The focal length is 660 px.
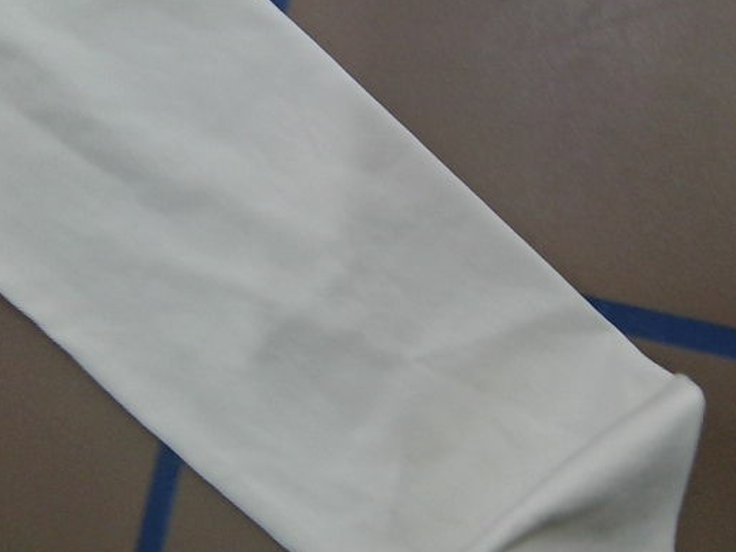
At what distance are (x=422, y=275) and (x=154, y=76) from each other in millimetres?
123

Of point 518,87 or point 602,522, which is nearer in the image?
point 602,522

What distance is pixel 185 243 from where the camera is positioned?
23.6 cm

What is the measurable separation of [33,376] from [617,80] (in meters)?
0.232

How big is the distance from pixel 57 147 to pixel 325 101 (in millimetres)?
101

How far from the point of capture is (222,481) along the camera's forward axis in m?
0.227

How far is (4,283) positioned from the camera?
0.803 feet

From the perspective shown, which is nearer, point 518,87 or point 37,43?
point 518,87

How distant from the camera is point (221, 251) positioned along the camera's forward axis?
234 mm

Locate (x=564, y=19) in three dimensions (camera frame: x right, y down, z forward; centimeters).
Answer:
(6.8, -8.9, 22.8)

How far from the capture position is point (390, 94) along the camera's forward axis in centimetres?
23.4

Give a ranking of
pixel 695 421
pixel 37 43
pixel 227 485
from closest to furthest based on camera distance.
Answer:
pixel 695 421 < pixel 227 485 < pixel 37 43

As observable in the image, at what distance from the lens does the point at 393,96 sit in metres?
0.234

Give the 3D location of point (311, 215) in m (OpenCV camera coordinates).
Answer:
(-0.020, -0.021, 0.230)

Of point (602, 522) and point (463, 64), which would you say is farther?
point (463, 64)

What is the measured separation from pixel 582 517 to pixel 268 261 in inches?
5.25

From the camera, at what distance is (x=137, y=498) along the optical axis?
0.233 metres

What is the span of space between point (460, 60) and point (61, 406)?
0.188 metres

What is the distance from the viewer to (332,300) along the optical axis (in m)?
0.225

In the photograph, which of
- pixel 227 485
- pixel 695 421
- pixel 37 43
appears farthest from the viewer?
pixel 37 43

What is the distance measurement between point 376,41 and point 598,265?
110 millimetres

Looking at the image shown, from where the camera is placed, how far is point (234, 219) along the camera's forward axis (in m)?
0.234

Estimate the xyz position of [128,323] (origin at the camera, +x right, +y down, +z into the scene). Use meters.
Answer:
(-0.085, 0.017, 0.237)
